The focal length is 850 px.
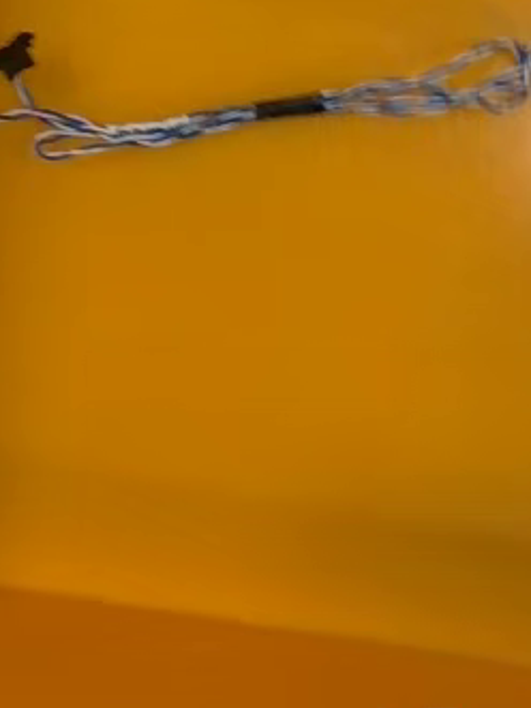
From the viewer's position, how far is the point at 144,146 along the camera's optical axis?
0.24m

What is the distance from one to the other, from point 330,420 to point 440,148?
0.296 ft

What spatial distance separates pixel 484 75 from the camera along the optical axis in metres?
0.25

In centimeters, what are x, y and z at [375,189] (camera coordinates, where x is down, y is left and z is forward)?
(-4.9, -3.3, 25.5)

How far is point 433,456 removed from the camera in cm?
28.3

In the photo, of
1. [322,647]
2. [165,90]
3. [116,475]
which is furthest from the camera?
[322,647]

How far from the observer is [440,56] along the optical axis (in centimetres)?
24.5

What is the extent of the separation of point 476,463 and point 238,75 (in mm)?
146

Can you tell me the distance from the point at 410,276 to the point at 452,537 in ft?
0.30

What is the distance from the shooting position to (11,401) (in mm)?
258

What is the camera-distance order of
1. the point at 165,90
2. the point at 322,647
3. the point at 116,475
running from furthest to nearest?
1. the point at 322,647
2. the point at 116,475
3. the point at 165,90

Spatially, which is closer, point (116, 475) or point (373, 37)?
point (373, 37)

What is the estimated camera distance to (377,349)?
270 mm

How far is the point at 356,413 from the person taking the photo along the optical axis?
0.28 meters

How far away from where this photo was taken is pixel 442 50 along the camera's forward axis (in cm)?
24.5

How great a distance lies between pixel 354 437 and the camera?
278 mm

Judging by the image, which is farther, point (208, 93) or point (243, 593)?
point (243, 593)

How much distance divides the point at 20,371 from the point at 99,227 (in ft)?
0.17

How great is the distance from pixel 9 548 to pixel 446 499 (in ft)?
0.48

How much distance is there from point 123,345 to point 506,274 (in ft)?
0.40

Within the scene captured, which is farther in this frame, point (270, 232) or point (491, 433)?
point (491, 433)

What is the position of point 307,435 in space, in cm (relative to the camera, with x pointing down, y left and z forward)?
(2.6, -1.3, 27.5)

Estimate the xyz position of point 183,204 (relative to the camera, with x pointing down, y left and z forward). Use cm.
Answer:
(-4.4, 2.4, 24.8)
